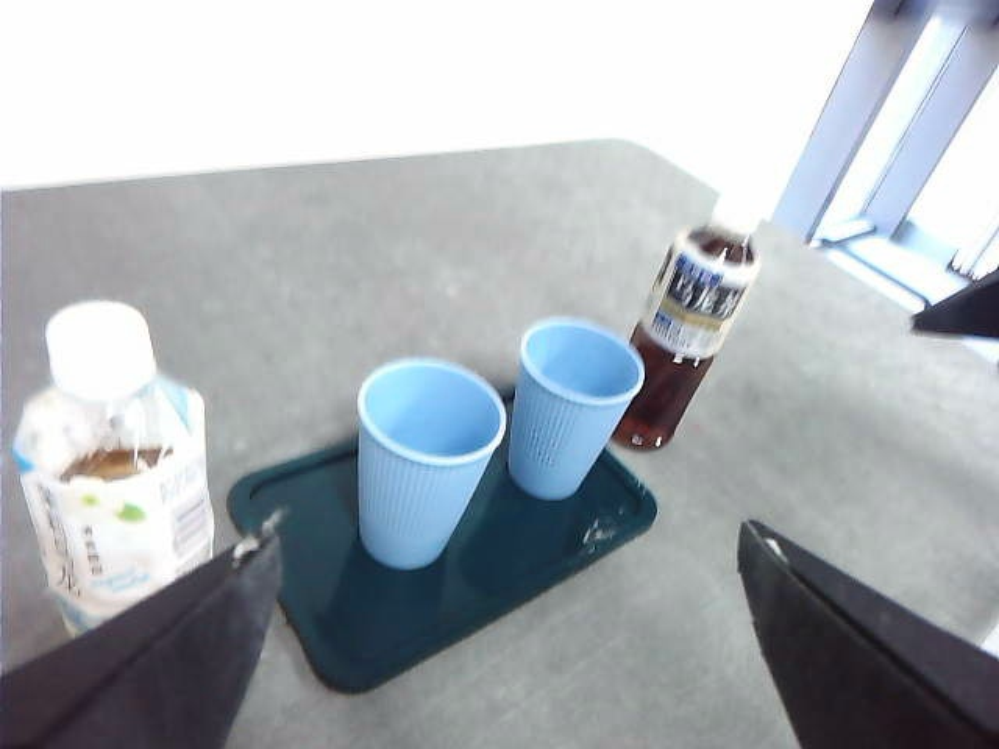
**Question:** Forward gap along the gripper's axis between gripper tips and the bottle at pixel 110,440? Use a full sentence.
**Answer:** The along-axis distance from the fingertips to the bottle at pixel 110,440 works out to 4.3 inches.

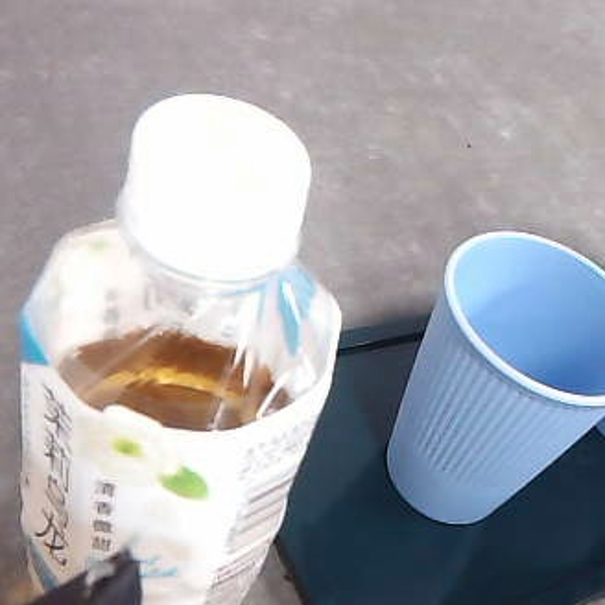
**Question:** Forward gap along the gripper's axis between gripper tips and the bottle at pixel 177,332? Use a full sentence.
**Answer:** The along-axis distance from the fingertips to the bottle at pixel 177,332 works out to 1.9 inches.

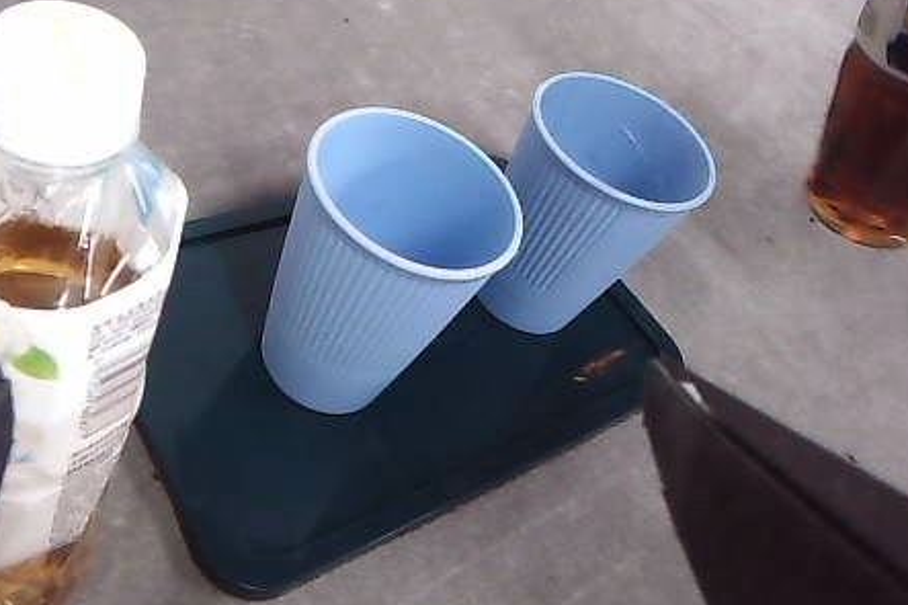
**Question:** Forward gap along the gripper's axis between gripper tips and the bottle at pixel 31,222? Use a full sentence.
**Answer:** The along-axis distance from the fingertips to the bottle at pixel 31,222 works out to 2.6 inches.

